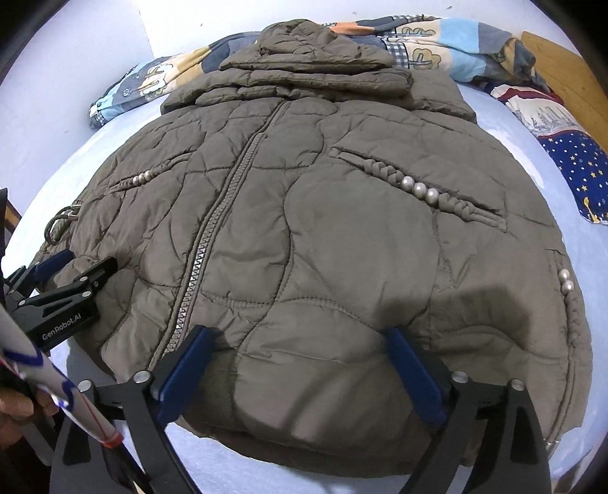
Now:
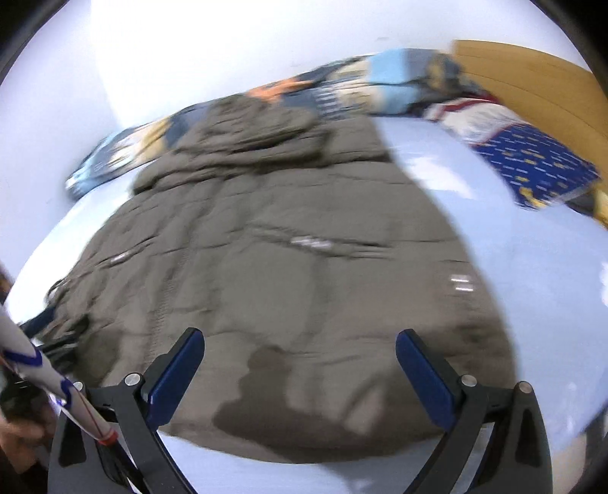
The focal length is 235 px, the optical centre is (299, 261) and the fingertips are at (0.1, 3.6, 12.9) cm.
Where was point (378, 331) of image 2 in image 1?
[502, 321]
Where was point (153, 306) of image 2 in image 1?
[186, 246]
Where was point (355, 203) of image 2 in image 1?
[456, 155]
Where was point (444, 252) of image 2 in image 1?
[549, 239]
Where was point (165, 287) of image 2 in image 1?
[205, 218]
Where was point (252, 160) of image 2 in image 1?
[325, 83]
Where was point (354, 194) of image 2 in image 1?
[451, 146]
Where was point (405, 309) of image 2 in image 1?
[526, 299]
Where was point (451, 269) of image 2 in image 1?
[556, 260]
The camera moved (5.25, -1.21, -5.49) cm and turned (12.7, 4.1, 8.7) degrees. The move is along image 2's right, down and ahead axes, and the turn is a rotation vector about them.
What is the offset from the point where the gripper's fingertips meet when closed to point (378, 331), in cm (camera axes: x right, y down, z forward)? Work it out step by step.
Match in image 1: (502, 321)
Lens distortion: too large to triangulate
Depth ≈ 14.0 cm
Right of the camera ≈ 5.1 cm
Down from the camera ≈ 4.5 cm
Offset = (right, down, depth) - fingertips = (5.1, 4.5, 14.0) - (0.1, 3.6, 12.9) = (5.0, 0.9, 1.1) cm
Would closing now pinch that exact spot? maybe
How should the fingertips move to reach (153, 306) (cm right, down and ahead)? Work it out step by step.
Match in image 1: (186, 246)
Lens distortion: too large to triangulate
Depth ≈ 18.0 cm
Right of the camera ≈ -13.3 cm
Down from the camera ≈ 4.2 cm
Offset = (right, down, depth) - fingertips = (-13.3, 4.2, 18.0) - (0.1, 3.6, 12.9) = (-13.4, 0.6, 5.1) cm
Would closing now pinch that exact spot? no
